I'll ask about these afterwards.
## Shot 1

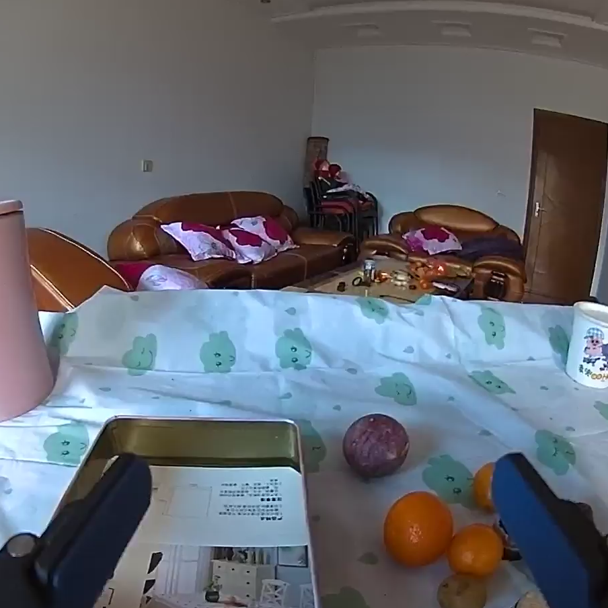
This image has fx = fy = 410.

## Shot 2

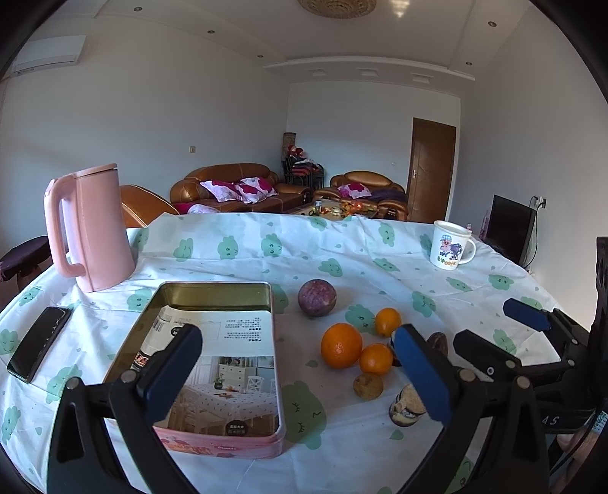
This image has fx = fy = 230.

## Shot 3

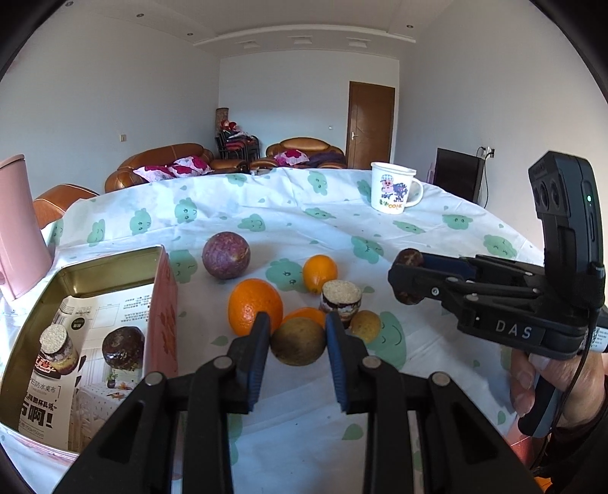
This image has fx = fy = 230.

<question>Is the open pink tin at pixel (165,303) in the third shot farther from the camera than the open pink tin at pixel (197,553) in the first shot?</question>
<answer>no</answer>
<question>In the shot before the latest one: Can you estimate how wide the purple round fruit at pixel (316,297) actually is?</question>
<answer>5cm</answer>
